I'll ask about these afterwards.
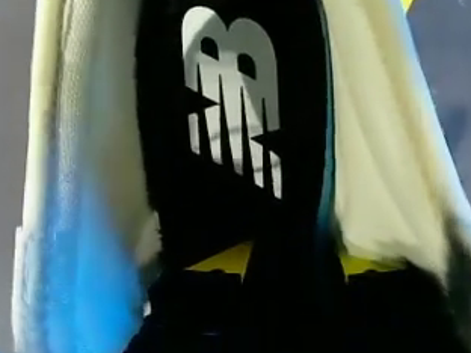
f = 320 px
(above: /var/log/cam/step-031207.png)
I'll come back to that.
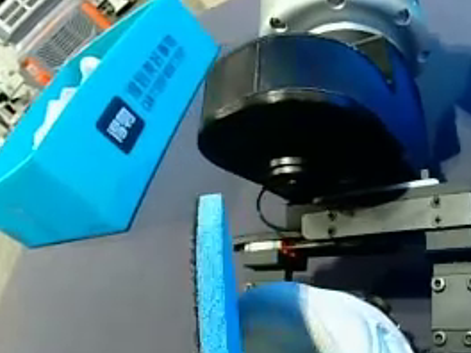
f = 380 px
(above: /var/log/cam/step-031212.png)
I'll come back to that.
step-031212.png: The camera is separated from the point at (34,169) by 345 mm.
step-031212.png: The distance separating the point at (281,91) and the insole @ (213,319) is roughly 65 mm.
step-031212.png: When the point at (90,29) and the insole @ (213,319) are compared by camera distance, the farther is the point at (90,29).
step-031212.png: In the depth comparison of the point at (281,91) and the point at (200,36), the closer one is the point at (281,91).
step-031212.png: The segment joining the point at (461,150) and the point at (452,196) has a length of 146 mm.
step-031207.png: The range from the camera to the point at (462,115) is 113 mm.
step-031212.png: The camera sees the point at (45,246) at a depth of 533 mm.
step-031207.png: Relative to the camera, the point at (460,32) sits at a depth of 105 mm.
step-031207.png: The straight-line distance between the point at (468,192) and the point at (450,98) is 46 mm.
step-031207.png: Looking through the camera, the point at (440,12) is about 105 mm away.
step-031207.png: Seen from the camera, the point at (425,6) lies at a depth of 106 mm.
